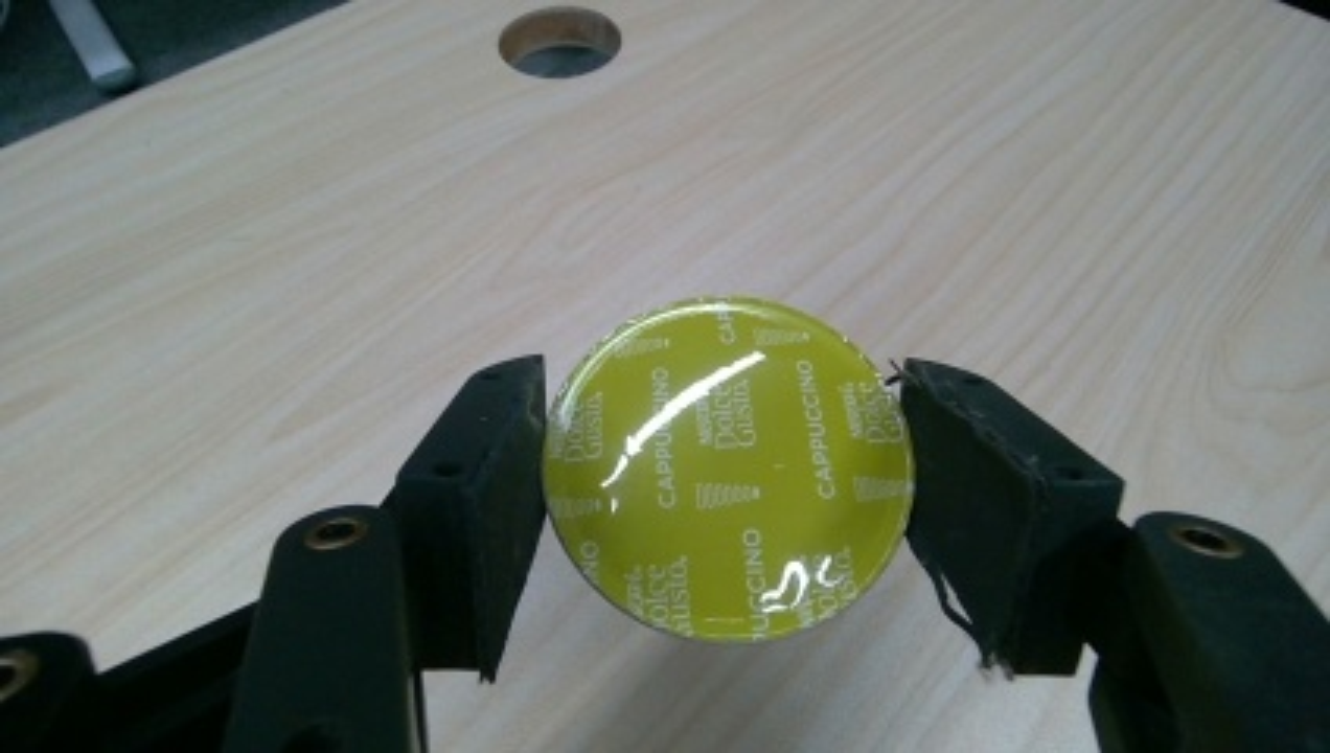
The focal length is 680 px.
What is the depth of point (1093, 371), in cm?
19.6
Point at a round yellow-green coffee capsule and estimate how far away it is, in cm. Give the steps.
Location: (729, 465)
Endpoints: (547, 470), (911, 470)
Size in pixels = 911 - 547 = 364 px
True size ≈ 4.4 cm
Depth = focal length · true size / size in pixels = 680 · 4.4 / 364 = 8.2 cm
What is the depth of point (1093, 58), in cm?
27.6
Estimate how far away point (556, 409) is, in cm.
8.8
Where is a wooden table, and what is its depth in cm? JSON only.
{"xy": [283, 268], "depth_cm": 21.2}
